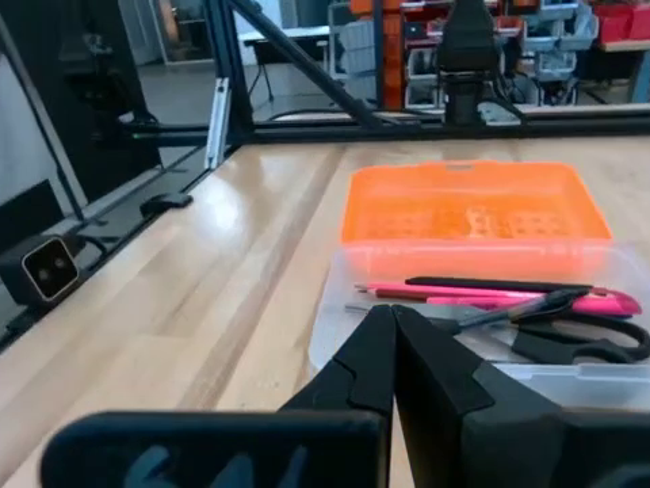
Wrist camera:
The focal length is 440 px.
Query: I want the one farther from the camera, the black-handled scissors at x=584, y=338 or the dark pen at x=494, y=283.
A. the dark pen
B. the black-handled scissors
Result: A
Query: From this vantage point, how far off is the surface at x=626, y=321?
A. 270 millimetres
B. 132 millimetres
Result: A
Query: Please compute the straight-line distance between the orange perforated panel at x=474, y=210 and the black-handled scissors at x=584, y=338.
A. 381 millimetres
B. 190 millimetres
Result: B
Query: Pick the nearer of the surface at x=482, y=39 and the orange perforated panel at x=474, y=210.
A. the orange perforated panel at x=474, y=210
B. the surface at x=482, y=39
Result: A
